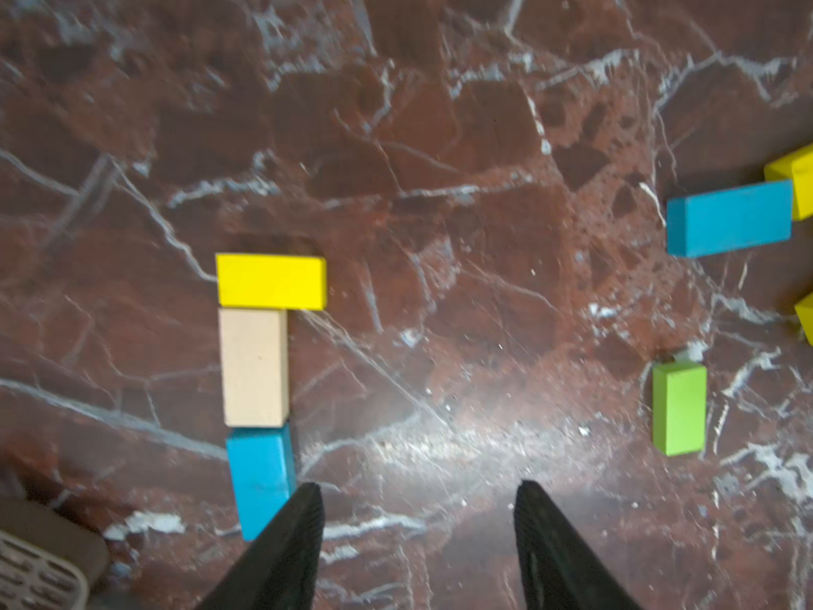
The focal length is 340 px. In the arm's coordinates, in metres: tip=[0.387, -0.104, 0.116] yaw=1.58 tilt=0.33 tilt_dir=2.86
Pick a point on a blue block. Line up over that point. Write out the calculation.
Blue block: at (729, 220)
Going straight down, the gripper lands at: (401, 368)
Error right in the image ≈ 0.174 m
Error up in the image ≈ 0.077 m
Image right, in the arm's axes = (cos(yaw), sin(yaw)) = (cos(1.58), sin(1.58)) = (-0.009, 1.000)
Image up, in the arm's axes = (-sin(yaw), cos(yaw)) = (-1.000, -0.009)
Move = error right × image right + error up × image up = 0.174 × (-0.009, 1.000) + 0.077 × (-1.000, -0.009) = (-0.079, 0.173) m
Goal = tip + move = (0.387, -0.104) + (-0.079, 0.173) = (0.308, 0.069) m
Length of the move = √((-0.079)² + 0.173²) = 0.190 m
Lined up before the move (within 0.02 m)? 0.190 ≥ 0.02, so no
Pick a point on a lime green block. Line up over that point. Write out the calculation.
Lime green block: at (681, 378)
Going straight down, the gripper lands at: (401, 368)
Error right in the image ≈ 0.162 m
Error up in the image ≈ -0.005 m
Image right, in the arm's axes = (cos(yaw), sin(yaw)) = (cos(1.58), sin(1.58)) = (-0.009, 1.000)
Image up, in the arm's axes = (-sin(yaw), cos(yaw)) = (-1.000, -0.009)
Move = error right × image right + error up × image up = 0.162 × (-0.009, 1.000) + (-0.005) × (-1.000, -0.009) = (0.004, 0.162) m
Goal = tip + move = (0.387, -0.104) + (0.004, 0.162) = (0.391, 0.058) m
Length of the move = √(0.004² + 0.162²) = 0.162 m
Lined up before the move (within 0.02 m)? 0.162 ≥ 0.02, so no
